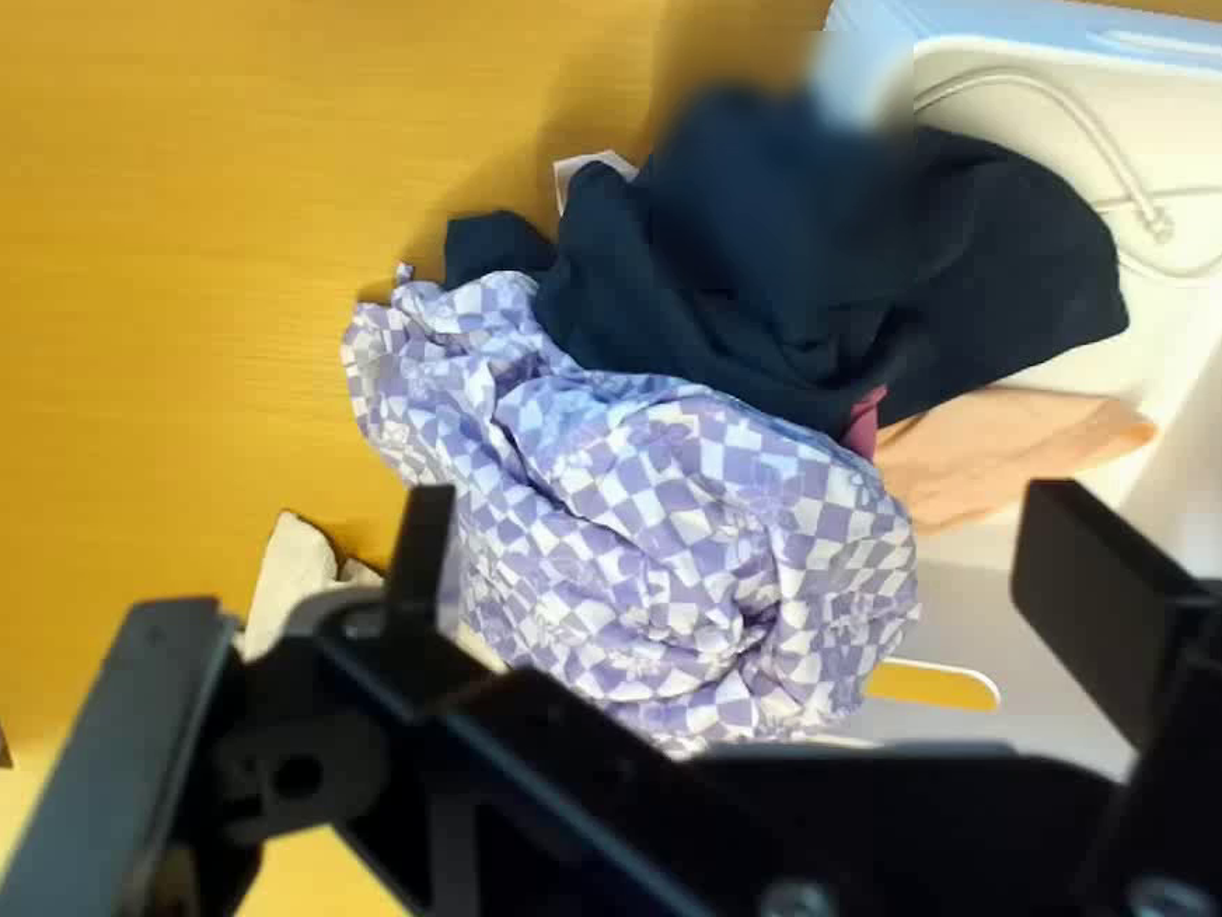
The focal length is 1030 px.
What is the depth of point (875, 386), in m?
0.475
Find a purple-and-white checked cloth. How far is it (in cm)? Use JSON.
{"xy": [687, 540], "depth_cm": 44.6}
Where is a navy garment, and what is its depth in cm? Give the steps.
Position in the image: (817, 262)
Opposite edges: (755, 405), (825, 125)
Apparent span = √((825 - 755)² + (405 - 125)²) = 289 px
Real span ≈ 12.2 cm
Distance = focal length × real span / apparent span = 1030 × 12.2 / 289 = 43.5 cm
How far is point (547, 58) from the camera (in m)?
0.538
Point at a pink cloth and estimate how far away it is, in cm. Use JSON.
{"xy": [861, 435], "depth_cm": 48.0}
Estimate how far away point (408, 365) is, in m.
0.576
